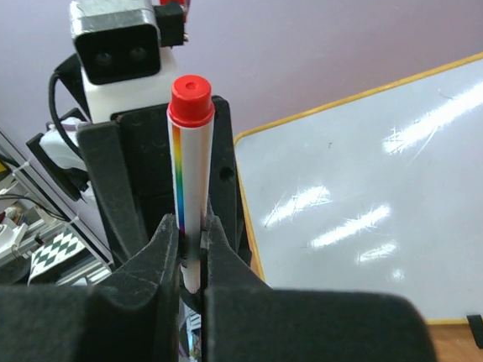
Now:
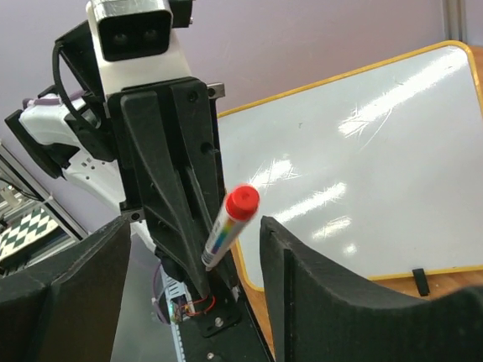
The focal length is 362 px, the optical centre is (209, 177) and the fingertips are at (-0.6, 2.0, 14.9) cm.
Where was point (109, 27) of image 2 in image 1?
[88, 45]
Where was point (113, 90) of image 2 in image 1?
[101, 116]
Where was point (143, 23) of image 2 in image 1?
[127, 40]
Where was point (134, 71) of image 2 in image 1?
[124, 95]
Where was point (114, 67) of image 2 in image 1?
[102, 91]
